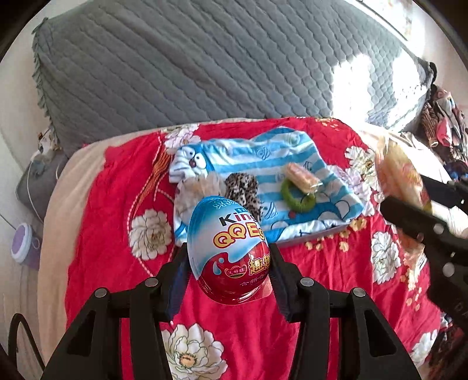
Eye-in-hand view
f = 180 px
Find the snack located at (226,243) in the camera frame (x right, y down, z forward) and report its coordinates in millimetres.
[-2, 22, 91]
